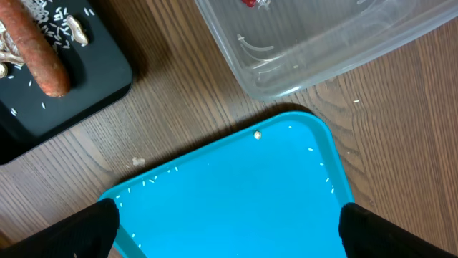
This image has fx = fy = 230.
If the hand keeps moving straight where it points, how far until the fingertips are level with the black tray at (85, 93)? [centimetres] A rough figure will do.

Roughly 17 centimetres

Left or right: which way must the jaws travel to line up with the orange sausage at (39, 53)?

Left

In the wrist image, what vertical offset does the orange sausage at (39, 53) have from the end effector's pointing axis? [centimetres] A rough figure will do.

4 centimetres up

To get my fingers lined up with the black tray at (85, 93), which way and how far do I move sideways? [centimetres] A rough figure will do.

16 centimetres left

